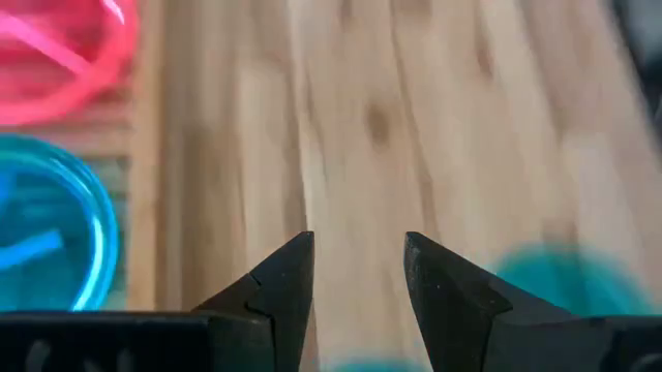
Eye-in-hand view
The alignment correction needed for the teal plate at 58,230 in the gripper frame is 194mm to the left and 47mm down.
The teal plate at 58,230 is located 224mm from the end effector's fingertips.
